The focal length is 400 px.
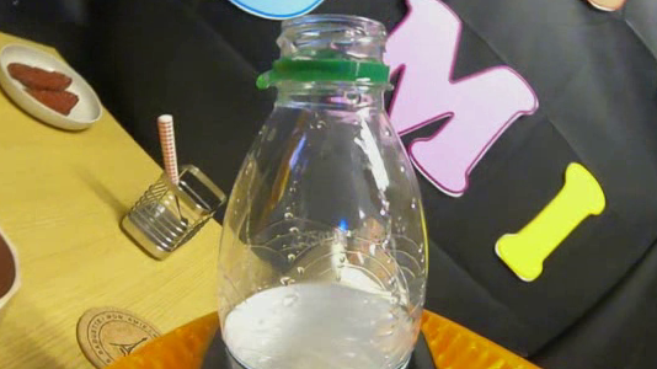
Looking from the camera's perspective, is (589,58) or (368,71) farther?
(589,58)

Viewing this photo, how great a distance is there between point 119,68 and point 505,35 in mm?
766

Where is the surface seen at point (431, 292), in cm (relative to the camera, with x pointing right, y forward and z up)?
(20.3, 76.3, -24.9)

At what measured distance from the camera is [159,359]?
0.105 m

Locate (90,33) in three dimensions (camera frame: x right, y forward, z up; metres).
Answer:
(-0.502, 0.683, 0.349)

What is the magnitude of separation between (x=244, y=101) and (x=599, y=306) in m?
0.980

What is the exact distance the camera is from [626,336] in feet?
2.303

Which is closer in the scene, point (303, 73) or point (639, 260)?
point (303, 73)

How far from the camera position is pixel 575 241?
2.511 feet

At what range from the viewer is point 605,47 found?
0.706 meters

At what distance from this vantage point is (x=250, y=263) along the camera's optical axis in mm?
101

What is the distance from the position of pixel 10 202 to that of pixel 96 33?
1.758 ft

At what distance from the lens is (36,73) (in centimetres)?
49.9

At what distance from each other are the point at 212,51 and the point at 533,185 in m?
0.687

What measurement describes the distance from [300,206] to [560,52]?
2.761 ft

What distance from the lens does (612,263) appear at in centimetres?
78.3

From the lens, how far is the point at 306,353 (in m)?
0.097

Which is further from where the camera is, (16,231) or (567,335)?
(567,335)

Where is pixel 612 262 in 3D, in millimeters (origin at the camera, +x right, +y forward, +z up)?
(679, 782, -236)

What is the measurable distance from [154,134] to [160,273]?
0.366 metres

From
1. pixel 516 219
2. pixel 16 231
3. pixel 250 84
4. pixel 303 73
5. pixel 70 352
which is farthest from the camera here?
pixel 516 219

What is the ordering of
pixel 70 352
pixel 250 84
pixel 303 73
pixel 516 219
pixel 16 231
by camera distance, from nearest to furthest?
pixel 303 73 < pixel 70 352 < pixel 16 231 < pixel 250 84 < pixel 516 219

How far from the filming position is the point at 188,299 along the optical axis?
43.7 cm
